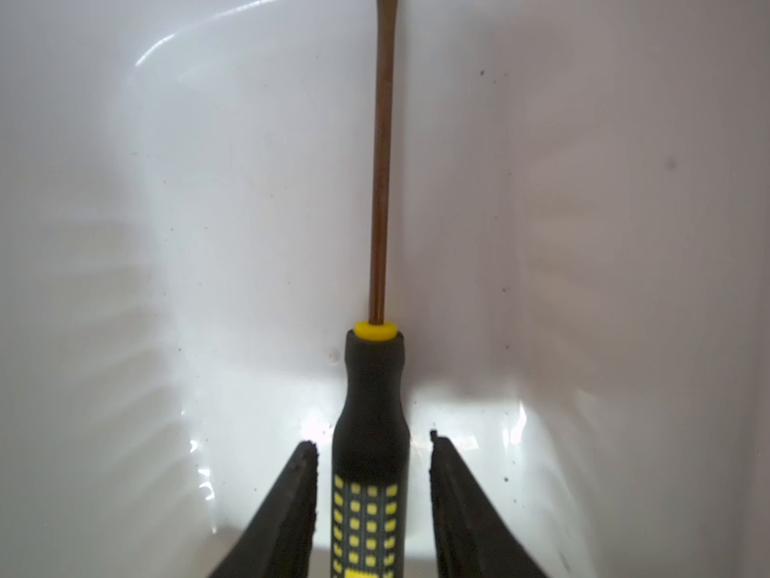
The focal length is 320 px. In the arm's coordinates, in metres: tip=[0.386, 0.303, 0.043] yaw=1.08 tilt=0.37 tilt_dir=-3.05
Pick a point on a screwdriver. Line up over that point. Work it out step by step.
Screwdriver: at (372, 430)
Going straight down, the gripper lands at: (370, 465)
Gap right in the image ≈ 0.000 m
Gap up in the image ≈ 0.009 m
Image right, in the arm's axes = (cos(yaw), sin(yaw)) = (cos(1.08), sin(1.08)) = (0.471, 0.882)
Image up, in the arm's axes = (-sin(yaw), cos(yaw)) = (-0.882, 0.471)
Move = gap right × image right + gap up × image up = 0.000 × (0.471, 0.882) + 0.009 × (-0.882, 0.471) = (-0.008, 0.004) m
New position = tip + move = (0.386, 0.303) + (-0.008, 0.004) = (0.378, 0.307) m
Distance to move = √((-0.008)² + 0.004²) = 0.009 m
Already lined up (within 0.02 m)? 0.009 < 0.02, so yes
